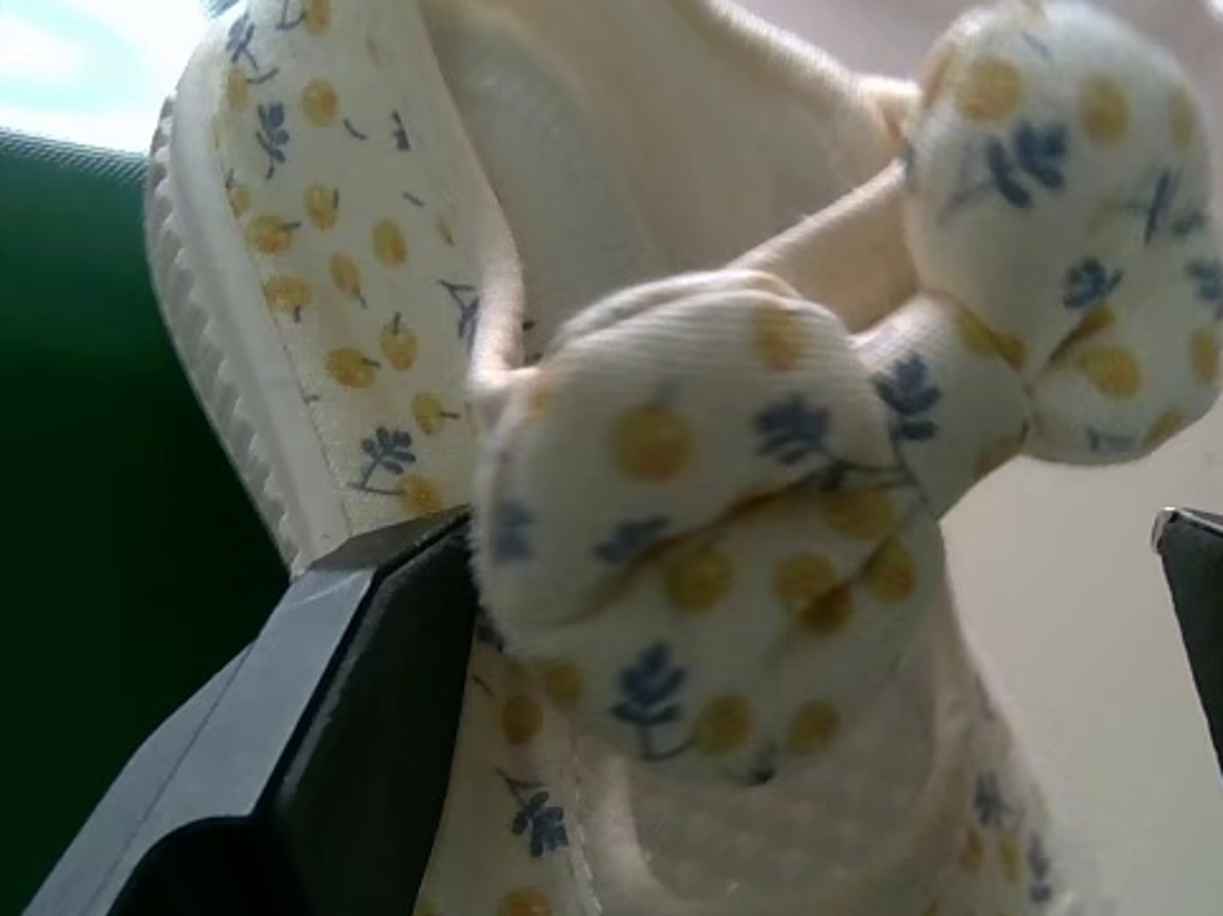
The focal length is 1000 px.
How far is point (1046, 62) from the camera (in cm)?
7.2
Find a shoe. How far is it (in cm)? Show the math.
Location: (523, 224)
Edges: (257, 497), (1171, 436)
Size in pixels = √((1171 − 257)² + (497 − 436)²) = 916 px
Real size ≈ 9.3 cm
Distance from the camera = focal length × real size ÷ size in pixels = 1000 × 9.3 ÷ 916 = 10.2 cm
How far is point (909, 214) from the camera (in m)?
0.075
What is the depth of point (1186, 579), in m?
0.101
